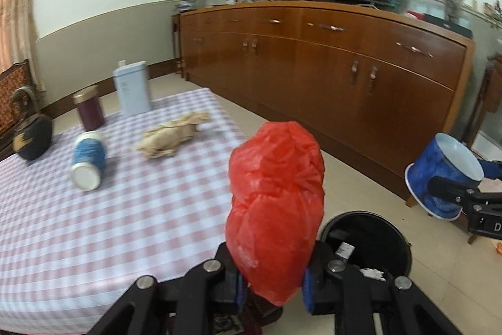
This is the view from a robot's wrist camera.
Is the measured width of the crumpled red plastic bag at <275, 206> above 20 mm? Yes.
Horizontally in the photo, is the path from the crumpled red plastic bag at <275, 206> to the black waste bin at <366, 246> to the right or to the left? right
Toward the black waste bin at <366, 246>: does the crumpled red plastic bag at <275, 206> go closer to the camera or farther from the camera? farther
